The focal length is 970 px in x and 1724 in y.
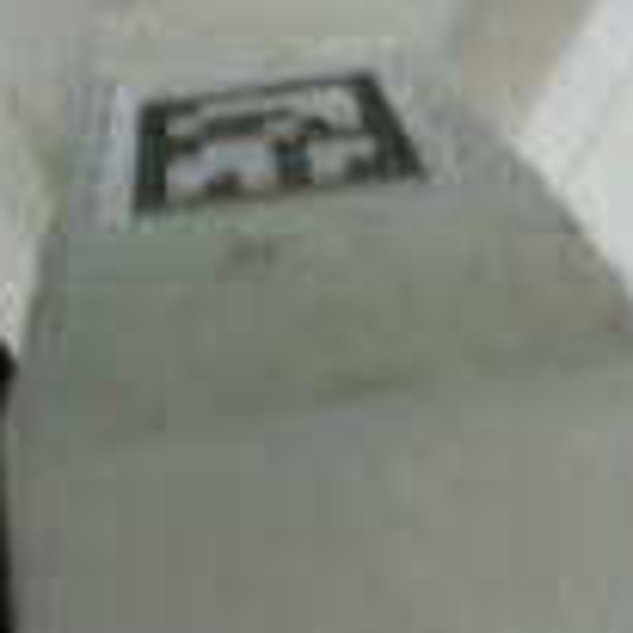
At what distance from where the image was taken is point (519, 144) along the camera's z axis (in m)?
0.118

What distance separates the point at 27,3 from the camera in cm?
12.6

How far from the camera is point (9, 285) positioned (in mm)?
107

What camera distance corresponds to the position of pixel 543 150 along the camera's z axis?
11.8cm

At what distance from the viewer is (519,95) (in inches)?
4.74

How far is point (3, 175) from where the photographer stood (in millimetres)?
112
